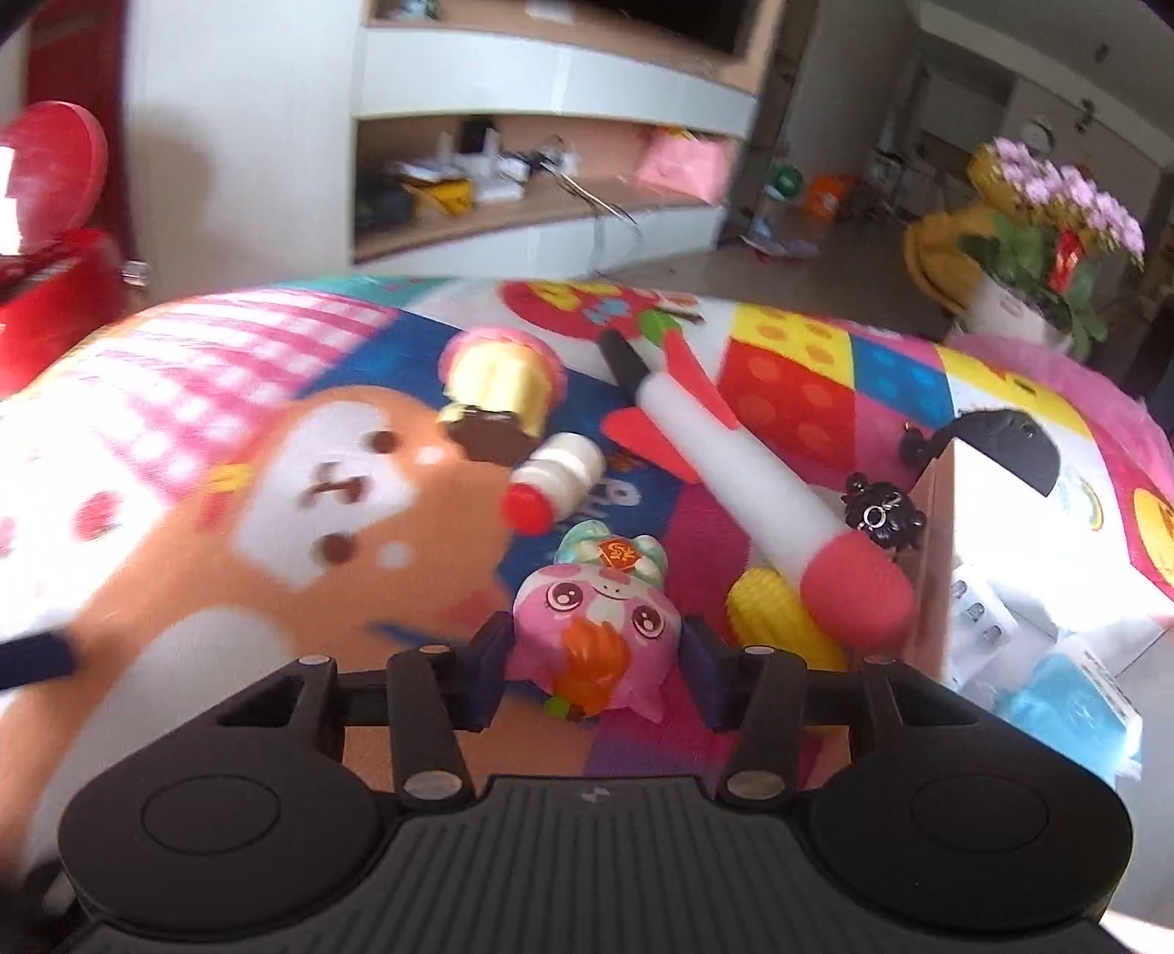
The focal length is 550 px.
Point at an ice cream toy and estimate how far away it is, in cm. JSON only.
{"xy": [503, 379], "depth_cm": 22.3}
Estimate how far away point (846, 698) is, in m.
0.083
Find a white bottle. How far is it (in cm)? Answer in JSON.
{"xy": [556, 478], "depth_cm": 21.0}
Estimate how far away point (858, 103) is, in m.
3.195
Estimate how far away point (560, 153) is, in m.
1.618
